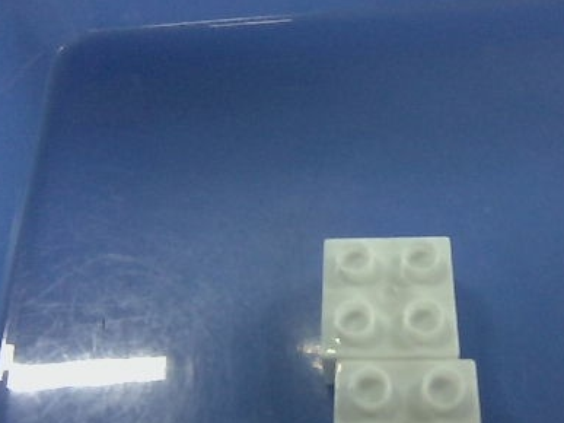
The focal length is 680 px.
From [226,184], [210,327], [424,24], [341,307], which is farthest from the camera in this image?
[424,24]

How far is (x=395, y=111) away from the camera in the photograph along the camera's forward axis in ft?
0.718

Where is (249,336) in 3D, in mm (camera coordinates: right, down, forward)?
(-8, 33, 182)

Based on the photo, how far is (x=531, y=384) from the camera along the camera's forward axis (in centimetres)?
16.5

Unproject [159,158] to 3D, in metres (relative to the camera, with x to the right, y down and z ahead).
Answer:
(-0.038, -0.017, 0.219)

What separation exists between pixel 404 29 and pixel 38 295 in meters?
0.148

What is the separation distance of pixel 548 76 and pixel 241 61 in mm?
105

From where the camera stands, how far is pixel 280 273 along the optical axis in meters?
0.191

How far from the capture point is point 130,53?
0.247m

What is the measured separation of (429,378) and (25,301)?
115 mm

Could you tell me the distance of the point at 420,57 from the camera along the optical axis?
9.08 inches

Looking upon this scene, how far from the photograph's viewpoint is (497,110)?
0.214m

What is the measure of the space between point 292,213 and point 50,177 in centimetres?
7.8

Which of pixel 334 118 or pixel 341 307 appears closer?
pixel 341 307

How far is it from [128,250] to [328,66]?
91 millimetres

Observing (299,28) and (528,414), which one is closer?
(528,414)

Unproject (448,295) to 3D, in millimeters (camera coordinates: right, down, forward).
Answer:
(40, 20, 159)

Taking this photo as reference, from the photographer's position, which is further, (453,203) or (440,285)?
(453,203)

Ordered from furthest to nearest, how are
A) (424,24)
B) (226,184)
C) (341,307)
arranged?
(424,24) > (226,184) > (341,307)

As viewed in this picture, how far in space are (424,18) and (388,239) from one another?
108 mm

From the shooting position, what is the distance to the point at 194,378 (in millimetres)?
177

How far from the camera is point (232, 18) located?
250 millimetres

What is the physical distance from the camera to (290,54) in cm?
23.8
